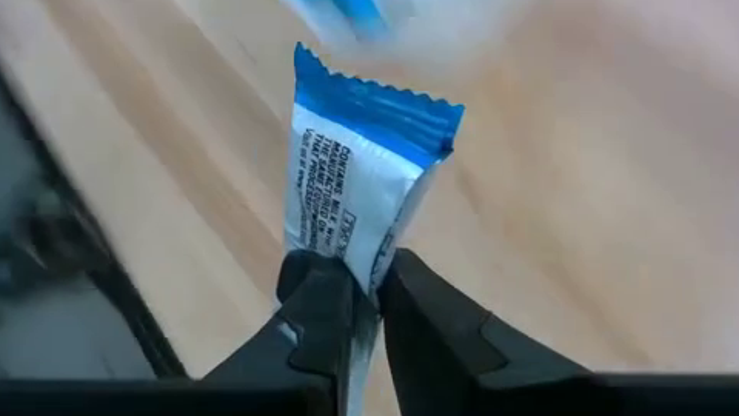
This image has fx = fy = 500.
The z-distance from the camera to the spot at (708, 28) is 178 mm.
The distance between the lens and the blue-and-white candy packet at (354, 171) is 96 mm.
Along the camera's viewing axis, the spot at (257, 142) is 255 mm out.
